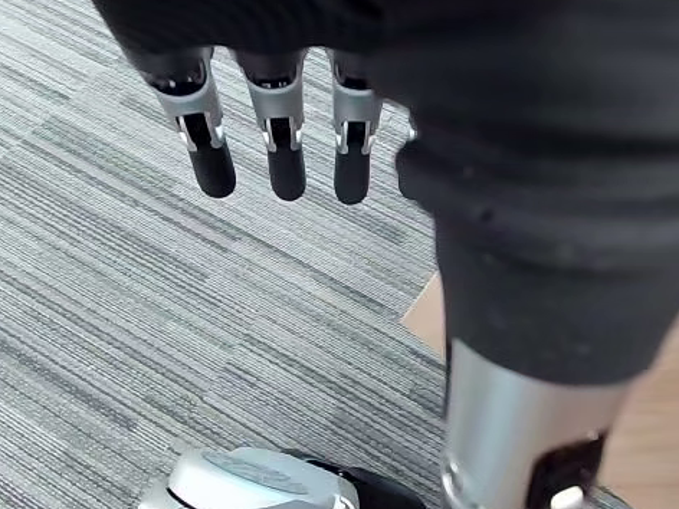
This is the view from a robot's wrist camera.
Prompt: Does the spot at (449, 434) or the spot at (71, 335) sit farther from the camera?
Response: the spot at (71, 335)

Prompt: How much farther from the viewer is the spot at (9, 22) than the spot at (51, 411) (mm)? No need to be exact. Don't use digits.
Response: two hundred ninety-seven millimetres

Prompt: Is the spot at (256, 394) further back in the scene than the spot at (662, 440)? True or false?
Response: true

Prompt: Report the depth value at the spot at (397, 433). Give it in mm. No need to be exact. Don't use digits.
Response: five hundred forty-four millimetres

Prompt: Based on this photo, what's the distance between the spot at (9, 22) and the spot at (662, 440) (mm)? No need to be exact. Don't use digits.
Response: one thousand one hundred forty-three millimetres

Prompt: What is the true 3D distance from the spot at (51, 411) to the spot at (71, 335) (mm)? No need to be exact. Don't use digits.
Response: ninety-four millimetres

